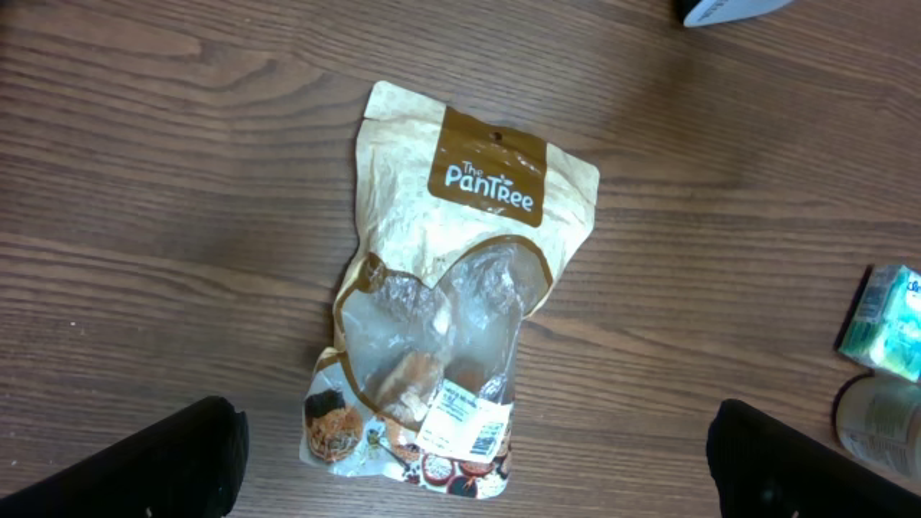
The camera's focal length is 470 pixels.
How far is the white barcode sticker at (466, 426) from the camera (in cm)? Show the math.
Real size ~ 4.5 cm
Edge pixels: (429, 412), (500, 440)
Size in the image = sqrt((500 - 429)**2 + (440 - 412)**2) = 76 px
Depth = focal length * real size / size in the image = 470 * 4.5 / 76 = 27.8 cm
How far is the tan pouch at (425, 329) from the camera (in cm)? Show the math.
Real size ~ 21.2 cm
Edge pixels: (377, 473), (493, 127)
Size in the image = sqrt((493 - 377)**2 + (473 - 127)**2) = 365 px
Depth = focal length * real size / size in the image = 470 * 21.2 / 365 = 27.3 cm
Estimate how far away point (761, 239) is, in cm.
34.7
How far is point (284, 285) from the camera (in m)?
0.274
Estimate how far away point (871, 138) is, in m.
0.366
